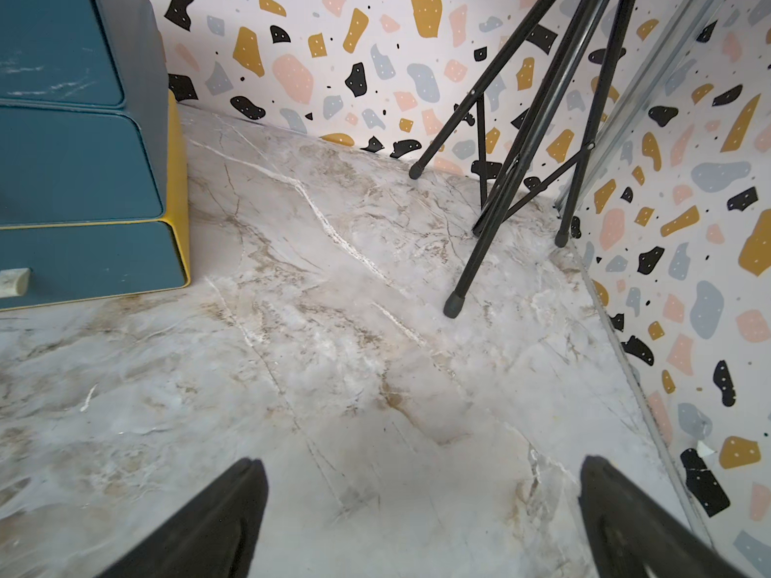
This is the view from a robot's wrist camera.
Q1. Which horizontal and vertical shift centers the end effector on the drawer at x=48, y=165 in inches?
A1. 8.5 to the left / 2.4 up

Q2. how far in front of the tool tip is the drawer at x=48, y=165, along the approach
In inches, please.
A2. 5.2

